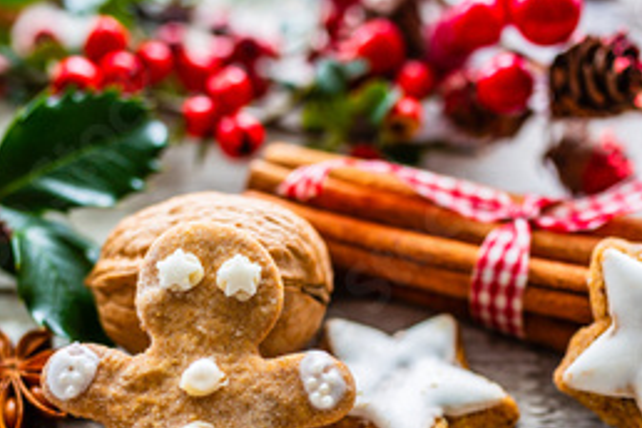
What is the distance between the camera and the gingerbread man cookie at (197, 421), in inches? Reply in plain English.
Looking through the camera, the gingerbread man cookie at (197, 421) is about 11.7 inches away.
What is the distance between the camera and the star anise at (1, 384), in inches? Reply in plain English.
Looking through the camera, the star anise at (1, 384) is about 12.7 inches away.
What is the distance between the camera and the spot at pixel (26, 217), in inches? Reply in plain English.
Looking through the camera, the spot at pixel (26, 217) is about 13.5 inches away.
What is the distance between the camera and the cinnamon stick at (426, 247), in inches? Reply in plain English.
Looking through the camera, the cinnamon stick at (426, 247) is about 13.6 inches away.
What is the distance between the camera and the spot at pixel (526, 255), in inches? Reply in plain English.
Looking through the camera, the spot at pixel (526, 255) is about 13.4 inches away.
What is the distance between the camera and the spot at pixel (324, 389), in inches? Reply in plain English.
Looking through the camera, the spot at pixel (324, 389) is about 11.7 inches away.
